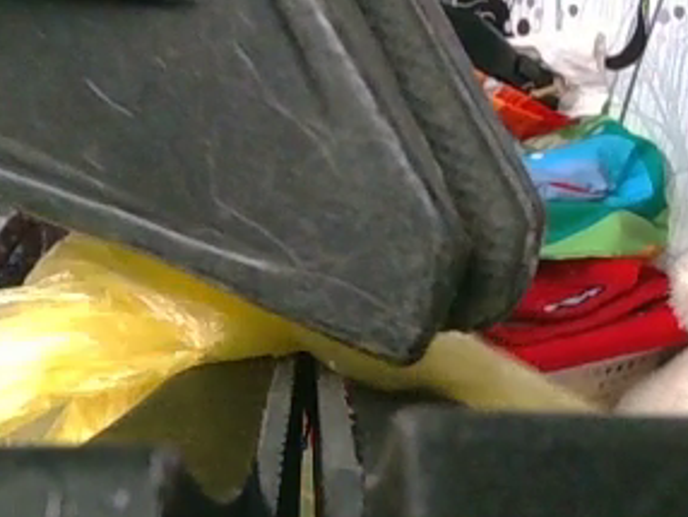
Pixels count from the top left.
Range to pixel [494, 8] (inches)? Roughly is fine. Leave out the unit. 33
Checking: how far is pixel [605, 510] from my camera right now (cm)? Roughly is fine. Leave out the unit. 3
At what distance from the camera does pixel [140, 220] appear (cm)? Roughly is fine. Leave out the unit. 9
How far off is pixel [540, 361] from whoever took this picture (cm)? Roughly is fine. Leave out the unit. 59
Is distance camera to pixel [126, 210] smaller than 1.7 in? No
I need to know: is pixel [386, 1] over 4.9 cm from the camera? Yes
